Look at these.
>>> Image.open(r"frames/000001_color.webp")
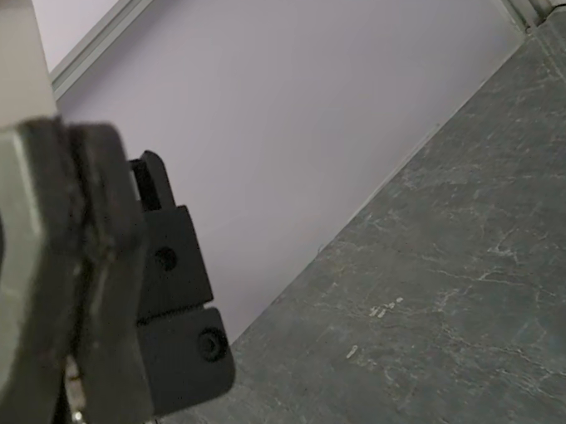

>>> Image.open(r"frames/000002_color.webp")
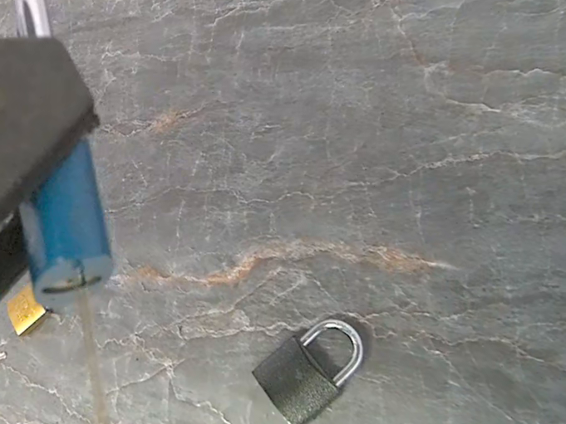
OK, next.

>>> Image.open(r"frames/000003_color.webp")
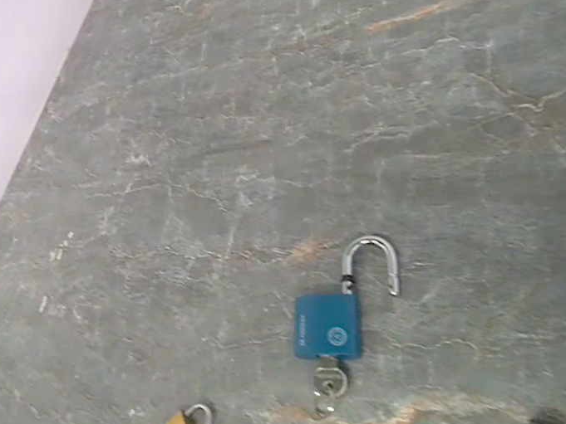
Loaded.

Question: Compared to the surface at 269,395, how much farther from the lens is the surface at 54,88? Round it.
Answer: 0.28 m

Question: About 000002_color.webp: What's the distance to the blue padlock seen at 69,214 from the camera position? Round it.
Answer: 0.09 m

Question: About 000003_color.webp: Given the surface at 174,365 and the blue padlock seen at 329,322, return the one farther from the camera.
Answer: The surface at 174,365

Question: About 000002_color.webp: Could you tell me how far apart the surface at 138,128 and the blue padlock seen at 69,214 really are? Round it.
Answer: 0.30 m

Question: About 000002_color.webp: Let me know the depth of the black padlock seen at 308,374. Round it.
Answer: 0.28 m

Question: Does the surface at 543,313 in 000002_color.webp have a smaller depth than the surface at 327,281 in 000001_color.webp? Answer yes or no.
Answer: Yes

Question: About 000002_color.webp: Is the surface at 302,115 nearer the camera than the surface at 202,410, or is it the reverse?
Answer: The surface at 202,410

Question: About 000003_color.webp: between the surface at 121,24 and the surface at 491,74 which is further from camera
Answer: The surface at 121,24

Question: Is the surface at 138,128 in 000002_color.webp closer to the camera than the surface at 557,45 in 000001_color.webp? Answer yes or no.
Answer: Yes

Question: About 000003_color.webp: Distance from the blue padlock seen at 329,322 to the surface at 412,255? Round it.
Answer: 0.06 m

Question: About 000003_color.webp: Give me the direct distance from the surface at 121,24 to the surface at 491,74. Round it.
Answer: 0.42 m

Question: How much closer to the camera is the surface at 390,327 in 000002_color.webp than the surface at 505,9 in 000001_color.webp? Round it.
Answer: 0.58 m

